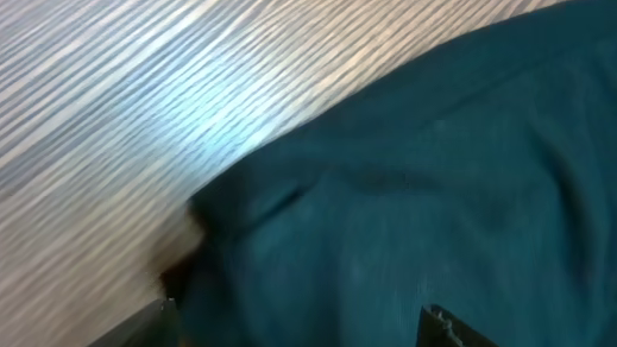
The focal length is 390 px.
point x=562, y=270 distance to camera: 0.21 m.
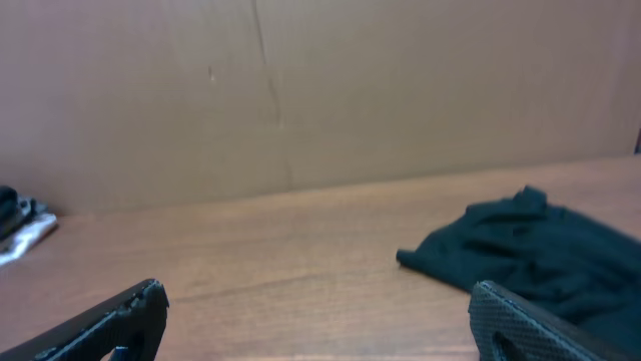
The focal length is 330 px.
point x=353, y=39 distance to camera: 0.55 m.
